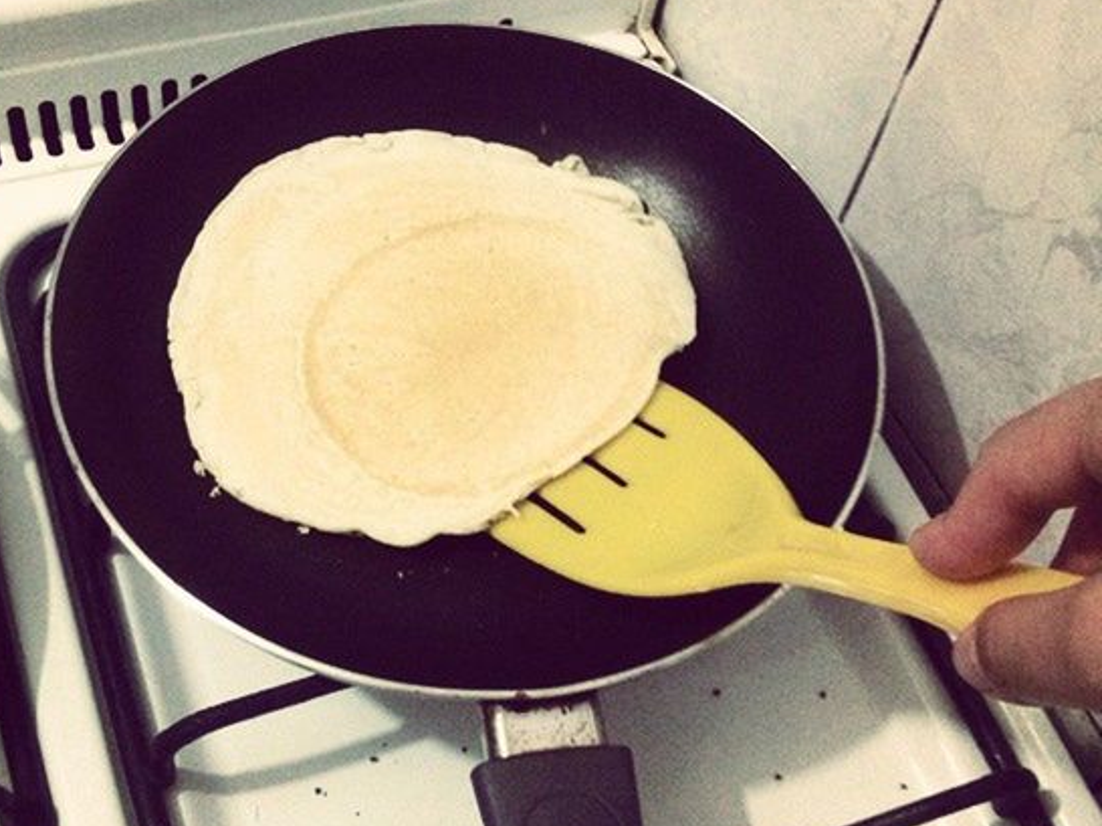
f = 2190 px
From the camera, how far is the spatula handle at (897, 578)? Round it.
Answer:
22 in
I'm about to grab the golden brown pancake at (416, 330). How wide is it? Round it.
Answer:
6 in
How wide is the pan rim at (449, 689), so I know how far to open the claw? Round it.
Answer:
9 in
